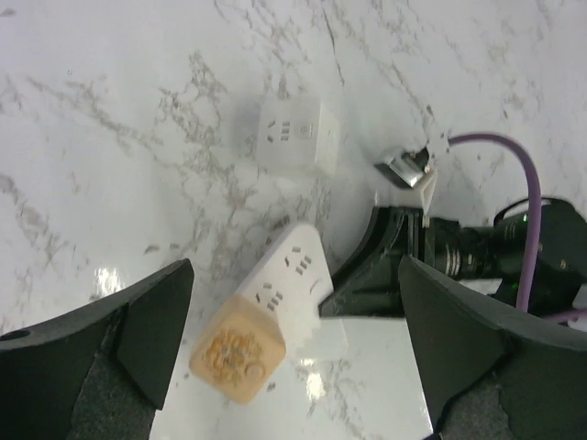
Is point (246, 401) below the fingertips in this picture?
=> Yes.
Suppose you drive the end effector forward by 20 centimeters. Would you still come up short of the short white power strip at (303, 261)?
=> no
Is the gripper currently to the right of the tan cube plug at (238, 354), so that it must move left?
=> yes
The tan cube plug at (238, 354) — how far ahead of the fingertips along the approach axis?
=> Around 1.2 centimeters to go.
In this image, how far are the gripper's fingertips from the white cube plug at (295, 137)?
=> It's 18.1 centimeters.
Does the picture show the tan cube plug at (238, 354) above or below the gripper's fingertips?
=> In the picture, the tan cube plug at (238, 354) is below the gripper's fingertips.
